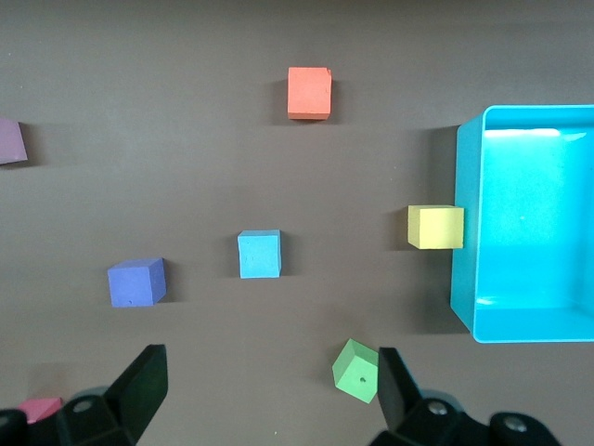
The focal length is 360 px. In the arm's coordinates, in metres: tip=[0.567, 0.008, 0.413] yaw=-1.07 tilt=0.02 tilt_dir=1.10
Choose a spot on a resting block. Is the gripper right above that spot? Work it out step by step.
Resting block: at (355, 364)
Where the gripper would land: (293, 235)
Gap right in the image ~ 0.094 m
Gap up in the image ~ -0.193 m
Image right, in the arm's axes = (cos(yaw), sin(yaw)) = (cos(-1.07), sin(-1.07)) = (0.480, -0.877)
Image up, in the arm's axes = (-sin(yaw), cos(yaw)) = (0.877, 0.480)
Move = gap right * image right + gap up * image up = 0.094 * (0.480, -0.877) + (-0.193) * (0.877, 0.480) = (-0.124, -0.175) m
Goal = tip + move = (0.567, 0.008) + (-0.124, -0.175) = (0.443, -0.167) m
Length of the move = sqrt((-0.124)**2 + (-0.175)**2) = 0.214 m
Lined up (within 0.02 m)? 0.214 >= 0.02, so no
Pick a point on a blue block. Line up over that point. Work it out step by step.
Blue block: at (258, 245)
Where the gripper would land: (293, 235)
Gap right in the image ~ -0.049 m
Gap up in the image ~ -0.006 m
Image right, in the arm's axes = (cos(yaw), sin(yaw)) = (cos(-1.07), sin(-1.07)) = (0.480, -0.877)
Image up, in the arm's axes = (-sin(yaw), cos(yaw)) = (0.877, 0.480)
Move = gap right * image right + gap up * image up = -0.049 * (0.480, -0.877) + (-0.006) * (0.877, 0.480) = (-0.029, 0.040) m
Goal = tip + move = (0.567, 0.008) + (-0.029, 0.040) = (0.538, 0.048) m
Length of the move = sqrt((-0.029)**2 + 0.040**2) = 0.049 m
Lined up before moving (within 0.02 m)? 0.049 >= 0.02, so no
